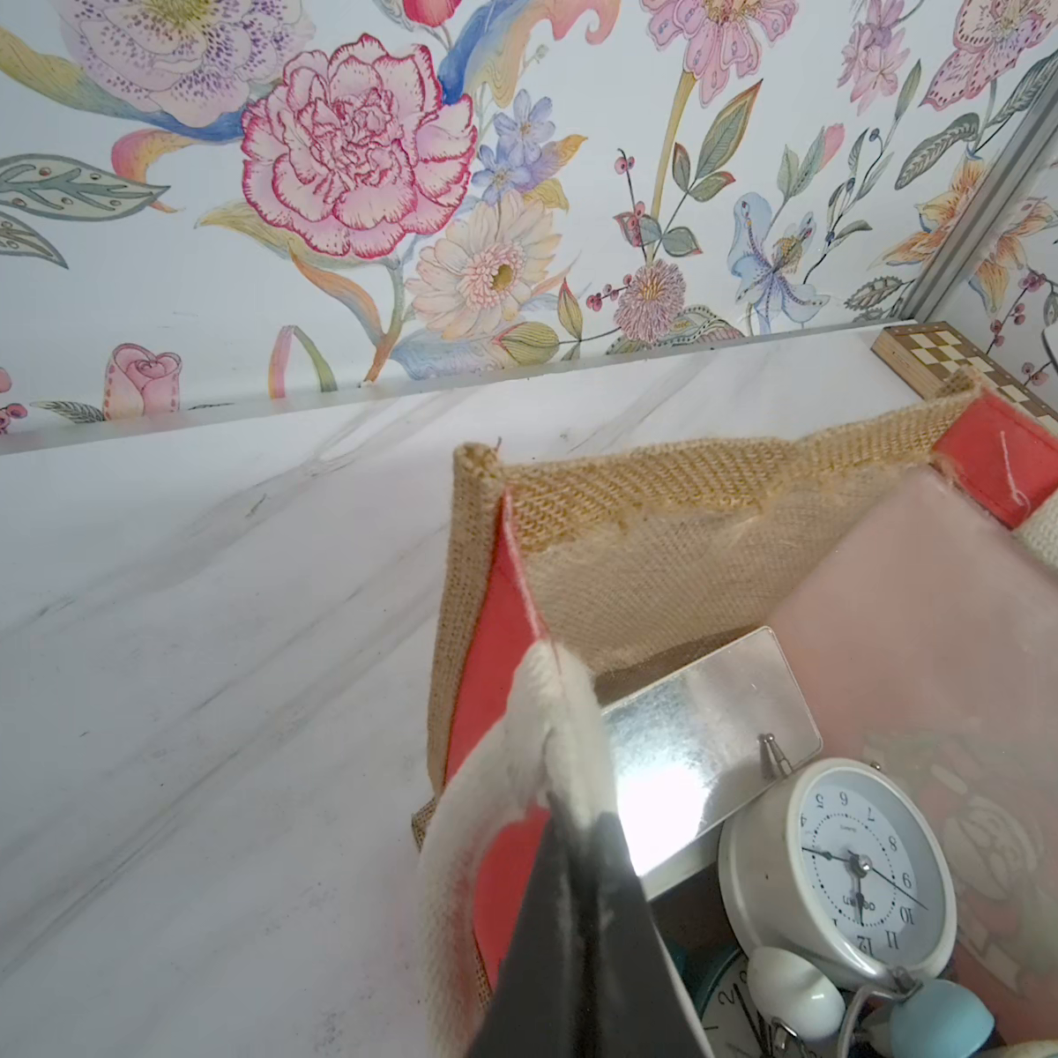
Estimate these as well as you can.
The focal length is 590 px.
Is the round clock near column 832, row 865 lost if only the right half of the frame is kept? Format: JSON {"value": "no"}
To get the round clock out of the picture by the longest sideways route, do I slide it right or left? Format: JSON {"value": "left"}
